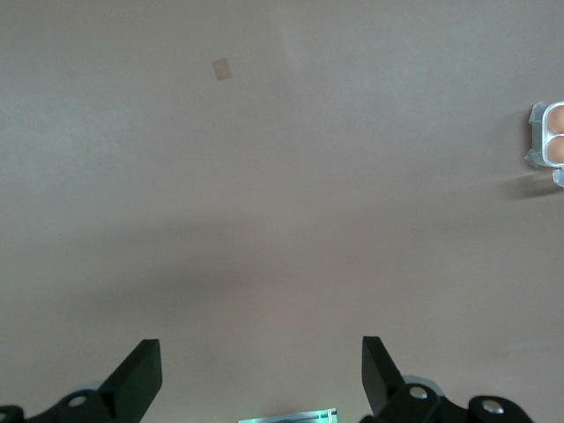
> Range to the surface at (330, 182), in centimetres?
56.4
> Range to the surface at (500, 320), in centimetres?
61.9
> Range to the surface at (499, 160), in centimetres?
56.0
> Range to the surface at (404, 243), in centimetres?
58.7
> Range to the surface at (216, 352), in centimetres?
62.7
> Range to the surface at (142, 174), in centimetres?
55.8
